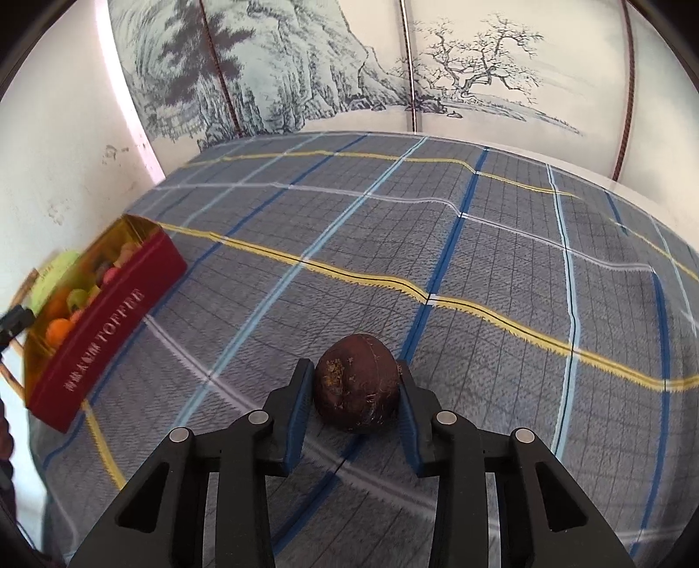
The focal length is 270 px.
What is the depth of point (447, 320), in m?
0.151
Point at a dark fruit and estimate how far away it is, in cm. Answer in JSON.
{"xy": [358, 377], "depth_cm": 9.9}
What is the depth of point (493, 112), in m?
0.393
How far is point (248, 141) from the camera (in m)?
0.526
